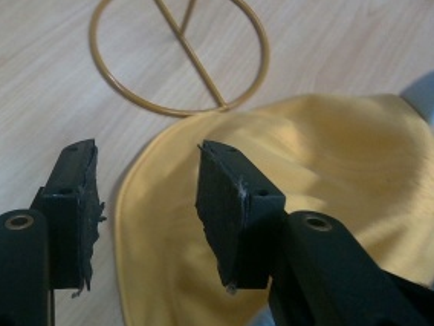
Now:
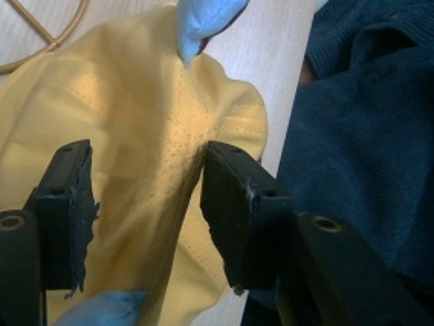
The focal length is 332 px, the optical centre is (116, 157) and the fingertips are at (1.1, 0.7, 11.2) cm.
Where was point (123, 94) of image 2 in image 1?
[322, 149]
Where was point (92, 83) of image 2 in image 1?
[293, 134]
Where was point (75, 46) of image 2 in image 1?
[268, 108]
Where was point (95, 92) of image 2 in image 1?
[297, 141]
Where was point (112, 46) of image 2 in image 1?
[322, 110]
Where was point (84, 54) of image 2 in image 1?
[279, 114]
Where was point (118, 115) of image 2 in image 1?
[320, 163]
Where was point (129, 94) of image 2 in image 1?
[328, 150]
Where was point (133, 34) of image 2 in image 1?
[357, 98]
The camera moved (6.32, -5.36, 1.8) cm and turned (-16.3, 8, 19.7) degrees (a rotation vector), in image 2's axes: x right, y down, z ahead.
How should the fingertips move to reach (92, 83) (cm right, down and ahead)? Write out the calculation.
Match in image 1: (293, 134)
Lens distortion: small
Without the rotation = (293, 134) rotated by (16.3, -8, -19.7) degrees = (216, -13)
Disparity in x = 216 - 92 = 124 px
Pixels from centre = 216 - 116 = 100 px
Depth = (focal length * move right - pixels from centre * move ahead) / disparity = (332 * 6.32 - 100 * 1.8) / 124 = (2098.24 - 180) / 124 = 1918.24 / 124 = 15.5 cm
Right of the camera = (x - centre x) * depth / focal length = (92 - 116) * 15.5 / 332 = -1.1 cm
Down from the camera = (y - centre y) * depth / focal length = (83 - 157) * 15.5 / 332 = -3.5 cm
Offset = (right, down, depth) - fingertips = (-1.1, -3.5, 15.5) - (1.1, 0.7, 11.2) = (-2.2, -4.2, 4.3) cm
Between the fingers? no
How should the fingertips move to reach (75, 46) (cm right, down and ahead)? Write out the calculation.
Match in image 1: (268, 108)
Lens distortion: small
Without the rotation = (268, 108) rotated by (16.3, -8, -19.7) degrees = (186, -34)
Disparity in x = 186 - 75 = 111 px
Pixels from centre = 186 - 116 = 70 px
Depth = (focal length * move right - pixels from centre * move ahead) / disparity = (332 * 6.32 - 70 * 1.8) / 111 = (2098.24 - 126) / 111 = 1972.24 / 111 = 17.8 cm
Right of the camera = (x - centre x) * depth / focal length = (75 - 116) * 17.8 / 332 = -2.2 cm
Down from the camera = (y - centre y) * depth / focal length = (46 - 157) * 17.8 / 332 = -6.0 cm
Offset = (right, down, depth) - fingertips = (-2.2, -6.0, 17.8) - (1.1, 0.7, 11.2) = (-3.3, -6.7, 6.6) cm
Between the fingers? no
